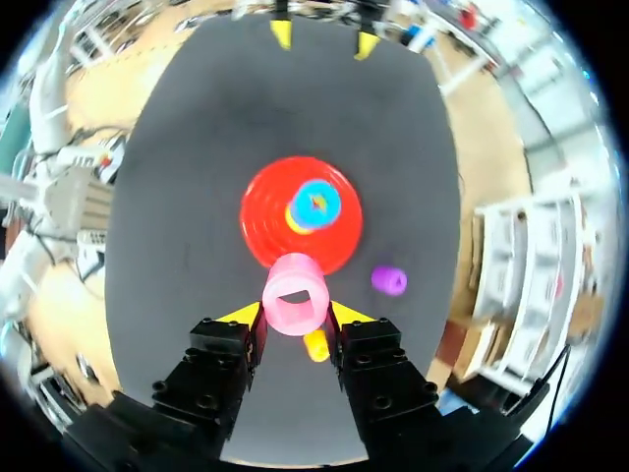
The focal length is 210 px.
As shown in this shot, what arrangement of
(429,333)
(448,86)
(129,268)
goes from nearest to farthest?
(129,268) < (429,333) < (448,86)

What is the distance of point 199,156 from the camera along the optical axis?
0.282m

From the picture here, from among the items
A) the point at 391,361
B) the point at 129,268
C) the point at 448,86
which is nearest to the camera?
the point at 391,361

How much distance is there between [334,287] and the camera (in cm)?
29.8

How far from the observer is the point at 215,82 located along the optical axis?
0.288 metres

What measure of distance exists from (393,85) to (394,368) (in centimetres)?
47.0

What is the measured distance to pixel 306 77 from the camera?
1.008ft

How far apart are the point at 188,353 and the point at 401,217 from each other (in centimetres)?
33.2

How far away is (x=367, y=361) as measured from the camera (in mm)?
67

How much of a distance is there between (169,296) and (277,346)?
0.189 m

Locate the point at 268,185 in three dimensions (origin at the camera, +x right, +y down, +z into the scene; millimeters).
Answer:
(-46, -59, 270)

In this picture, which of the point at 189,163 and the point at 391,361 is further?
the point at 189,163

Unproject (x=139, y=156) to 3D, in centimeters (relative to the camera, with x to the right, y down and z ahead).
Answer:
(-29.4, -13.0, 26.9)

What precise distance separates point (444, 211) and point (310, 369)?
368mm

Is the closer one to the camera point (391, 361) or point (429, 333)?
point (391, 361)

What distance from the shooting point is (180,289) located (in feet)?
0.894

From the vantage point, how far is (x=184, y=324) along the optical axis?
0.886 feet

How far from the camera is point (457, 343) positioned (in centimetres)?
88.6

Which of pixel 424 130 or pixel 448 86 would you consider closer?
pixel 424 130

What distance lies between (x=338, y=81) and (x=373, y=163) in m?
0.178

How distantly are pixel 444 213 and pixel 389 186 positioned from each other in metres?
0.131

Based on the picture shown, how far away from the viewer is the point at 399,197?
12.42 inches

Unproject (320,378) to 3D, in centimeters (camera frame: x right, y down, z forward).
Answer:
(3.0, 25.4, 28.9)
